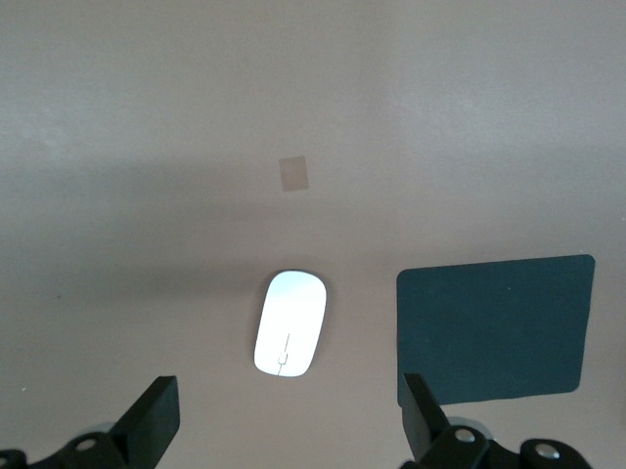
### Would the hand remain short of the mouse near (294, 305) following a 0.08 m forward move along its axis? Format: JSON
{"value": true}

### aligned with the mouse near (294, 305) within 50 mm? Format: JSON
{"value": true}

